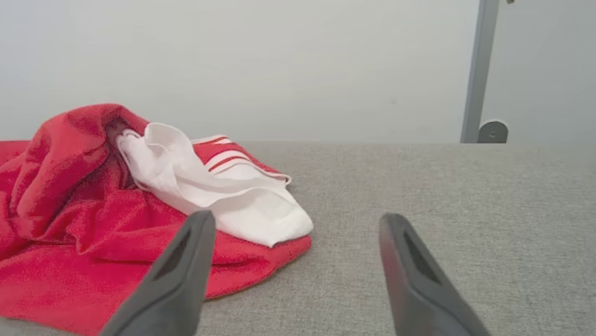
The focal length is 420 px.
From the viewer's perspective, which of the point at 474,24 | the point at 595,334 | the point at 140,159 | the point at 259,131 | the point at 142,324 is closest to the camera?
the point at 142,324

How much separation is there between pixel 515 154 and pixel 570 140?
1.303ft

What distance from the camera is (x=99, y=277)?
10.33 inches

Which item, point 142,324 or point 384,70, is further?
point 384,70

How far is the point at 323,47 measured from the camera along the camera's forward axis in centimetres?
60.5

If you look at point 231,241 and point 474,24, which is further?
point 474,24

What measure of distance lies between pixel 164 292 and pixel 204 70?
1.992 ft

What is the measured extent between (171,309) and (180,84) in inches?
24.80

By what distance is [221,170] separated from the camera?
29.8 cm

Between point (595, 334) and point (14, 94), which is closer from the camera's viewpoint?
point (595, 334)

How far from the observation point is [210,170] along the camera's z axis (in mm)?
307

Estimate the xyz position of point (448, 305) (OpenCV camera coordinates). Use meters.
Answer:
(0.027, 0.025, 0.079)

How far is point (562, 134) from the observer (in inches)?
26.83

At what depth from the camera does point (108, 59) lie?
0.665m

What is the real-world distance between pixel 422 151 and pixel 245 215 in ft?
0.669

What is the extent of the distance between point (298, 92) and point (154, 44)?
23.3 cm

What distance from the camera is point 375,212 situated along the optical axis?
307 millimetres

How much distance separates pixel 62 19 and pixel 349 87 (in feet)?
1.503

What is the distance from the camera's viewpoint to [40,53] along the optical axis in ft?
2.216

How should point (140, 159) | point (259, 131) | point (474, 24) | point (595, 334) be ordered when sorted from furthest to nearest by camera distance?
point (259, 131) → point (474, 24) → point (140, 159) → point (595, 334)

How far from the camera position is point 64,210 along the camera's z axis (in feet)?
0.884

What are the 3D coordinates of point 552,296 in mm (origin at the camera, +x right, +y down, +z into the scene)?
(140, 71, 236)

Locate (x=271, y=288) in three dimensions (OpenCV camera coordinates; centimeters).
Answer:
(-1.6, 7.1, 25.2)
